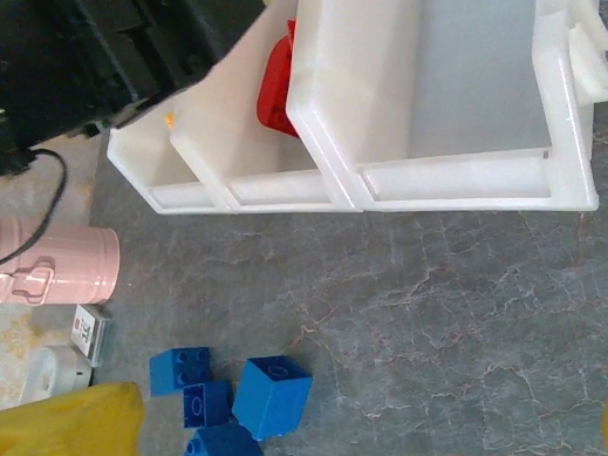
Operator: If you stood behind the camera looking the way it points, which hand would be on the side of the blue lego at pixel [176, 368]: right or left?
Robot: left
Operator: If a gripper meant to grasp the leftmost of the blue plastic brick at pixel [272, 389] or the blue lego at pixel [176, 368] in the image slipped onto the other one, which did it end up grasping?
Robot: the blue plastic brick
